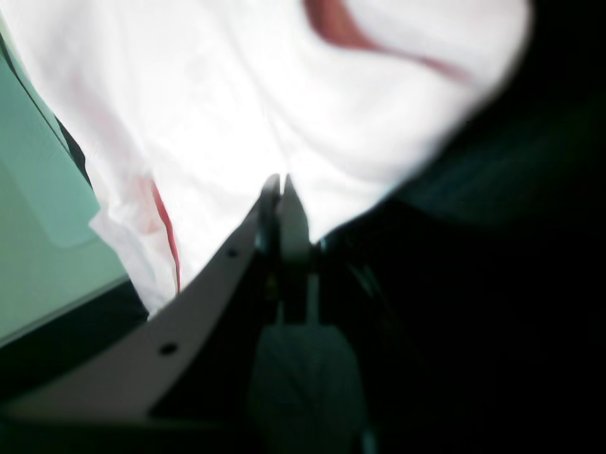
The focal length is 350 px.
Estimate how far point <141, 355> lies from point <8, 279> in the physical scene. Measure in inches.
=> Roughly 29.0 inches.
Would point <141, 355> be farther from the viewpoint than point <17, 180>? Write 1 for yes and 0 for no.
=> 0
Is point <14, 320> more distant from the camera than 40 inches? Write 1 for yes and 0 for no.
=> 0
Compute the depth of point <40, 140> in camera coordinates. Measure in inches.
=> It's 27.7 inches away.
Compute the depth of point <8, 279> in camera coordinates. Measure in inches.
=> Looks like 23.8 inches.
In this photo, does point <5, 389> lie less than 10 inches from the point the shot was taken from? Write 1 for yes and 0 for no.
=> 0
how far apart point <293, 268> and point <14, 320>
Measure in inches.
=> Approximately 27.9 inches.
